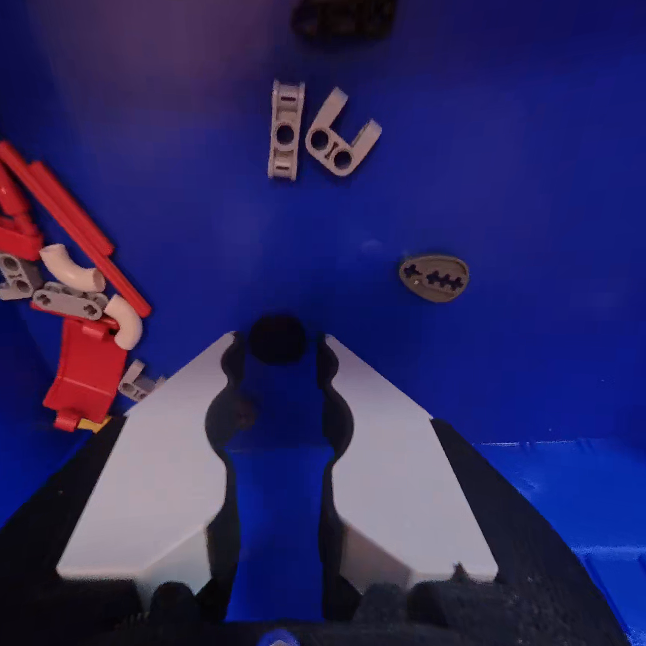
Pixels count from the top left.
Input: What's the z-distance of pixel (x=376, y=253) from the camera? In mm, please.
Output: 141mm.
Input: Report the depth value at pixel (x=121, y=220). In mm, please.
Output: 131mm.
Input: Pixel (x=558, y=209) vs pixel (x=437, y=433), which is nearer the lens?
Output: Pixel (x=437, y=433).
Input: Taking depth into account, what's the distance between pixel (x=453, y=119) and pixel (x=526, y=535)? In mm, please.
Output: 105mm.
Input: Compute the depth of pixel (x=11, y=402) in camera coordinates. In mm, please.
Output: 138mm.
